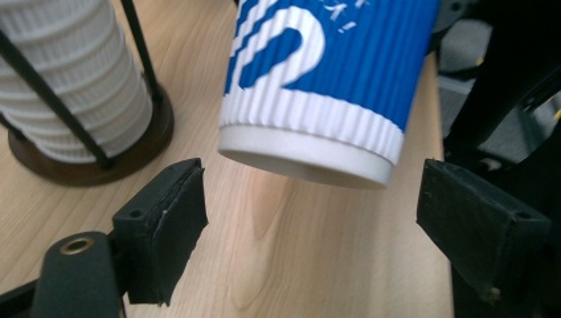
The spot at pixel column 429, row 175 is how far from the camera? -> 9.0 cm
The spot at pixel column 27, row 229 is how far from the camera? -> 17.2 cm
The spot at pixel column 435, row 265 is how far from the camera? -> 18.3 cm
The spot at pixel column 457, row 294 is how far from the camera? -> 21.2 cm
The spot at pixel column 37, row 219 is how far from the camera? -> 17.6 cm
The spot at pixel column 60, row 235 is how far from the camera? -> 17.2 cm
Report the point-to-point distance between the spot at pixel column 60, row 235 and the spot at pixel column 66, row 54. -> 10.9 cm
